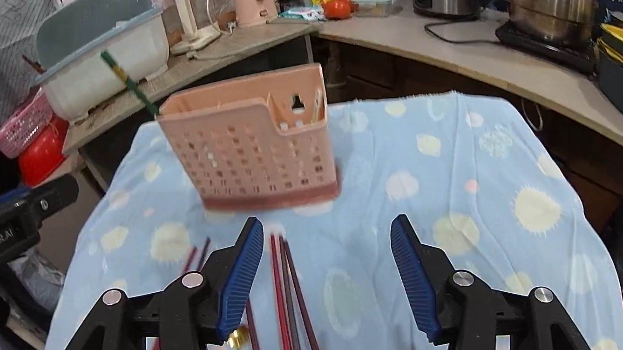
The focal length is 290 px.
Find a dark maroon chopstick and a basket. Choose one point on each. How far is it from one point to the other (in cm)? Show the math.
Dark maroon chopstick: at (287, 258), depth ≈ 28.7 cm
Basket: at (251, 143), depth ≈ 28.8 cm
Offset across the image ≈ 12.6 cm
Depth offset = 28.8 - 28.7 = 0.1 cm
Distance = √(offset across the image² + depth offset²) = √(12.6² + 0.1²) = 12.6 cm
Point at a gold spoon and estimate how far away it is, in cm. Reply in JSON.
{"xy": [238, 338], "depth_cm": 22.0}
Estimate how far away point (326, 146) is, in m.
0.304
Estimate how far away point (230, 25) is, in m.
0.949
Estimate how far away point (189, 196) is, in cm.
38.3
